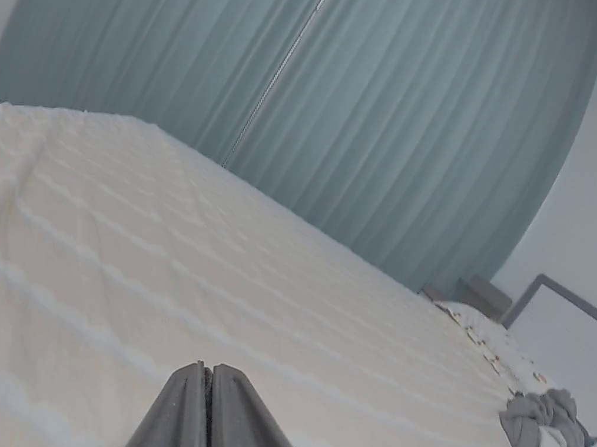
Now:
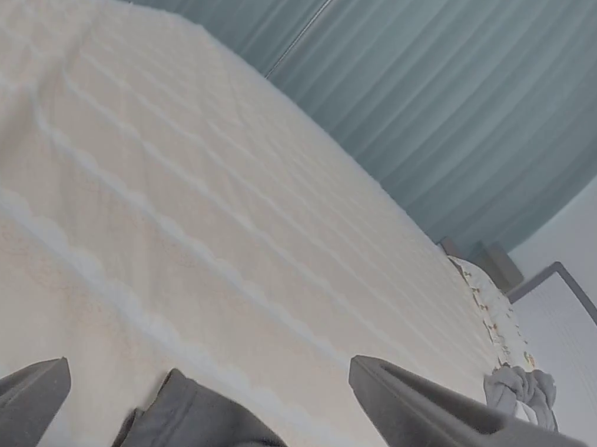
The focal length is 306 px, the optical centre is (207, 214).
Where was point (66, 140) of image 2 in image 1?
[21, 276]
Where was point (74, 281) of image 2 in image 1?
[39, 440]
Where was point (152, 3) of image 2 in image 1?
[109, 104]
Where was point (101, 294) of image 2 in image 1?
out of view
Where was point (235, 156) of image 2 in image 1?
[201, 260]
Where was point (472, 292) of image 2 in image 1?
[465, 331]
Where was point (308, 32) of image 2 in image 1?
[258, 114]
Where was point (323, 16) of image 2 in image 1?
[270, 96]
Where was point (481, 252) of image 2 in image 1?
[464, 288]
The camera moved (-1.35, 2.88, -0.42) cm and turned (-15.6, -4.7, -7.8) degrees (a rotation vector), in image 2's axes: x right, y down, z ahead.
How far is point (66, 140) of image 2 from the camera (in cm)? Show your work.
Match in image 1: (21, 276)
Lens distortion: too large to triangulate
Depth ~ 22.6 cm
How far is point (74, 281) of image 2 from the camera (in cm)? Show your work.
Match in image 1: (39, 440)
Lens distortion: too large to triangulate
Depth ~ 15.6 cm
